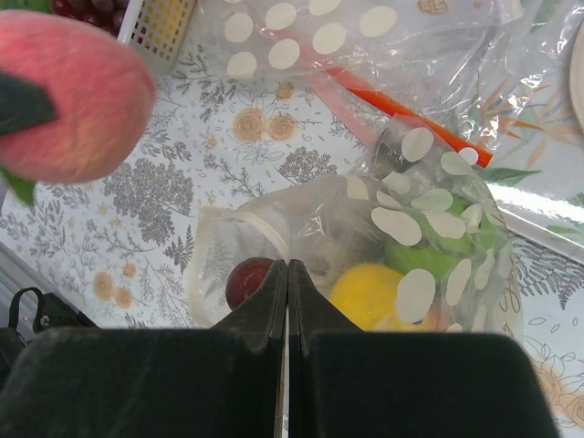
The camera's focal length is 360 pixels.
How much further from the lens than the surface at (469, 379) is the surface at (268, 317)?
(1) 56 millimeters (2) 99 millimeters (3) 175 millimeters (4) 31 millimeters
1
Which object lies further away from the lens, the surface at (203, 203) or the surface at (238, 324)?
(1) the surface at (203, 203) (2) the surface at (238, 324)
1
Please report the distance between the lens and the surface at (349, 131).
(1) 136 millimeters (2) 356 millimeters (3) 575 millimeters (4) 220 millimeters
2
